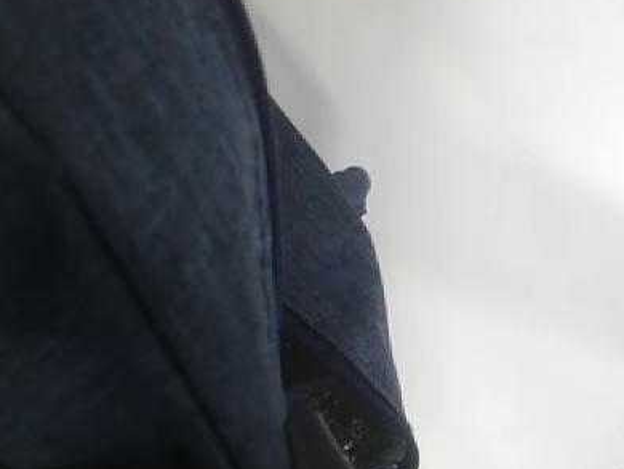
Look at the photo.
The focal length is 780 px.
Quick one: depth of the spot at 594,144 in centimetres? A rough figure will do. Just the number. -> 34
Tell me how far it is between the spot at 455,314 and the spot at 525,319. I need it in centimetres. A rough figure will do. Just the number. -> 3
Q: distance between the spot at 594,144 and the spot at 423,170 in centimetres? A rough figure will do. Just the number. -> 8
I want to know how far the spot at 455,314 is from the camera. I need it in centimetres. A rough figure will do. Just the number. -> 32
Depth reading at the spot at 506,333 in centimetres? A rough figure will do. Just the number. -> 33
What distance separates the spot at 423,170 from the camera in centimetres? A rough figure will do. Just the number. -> 31
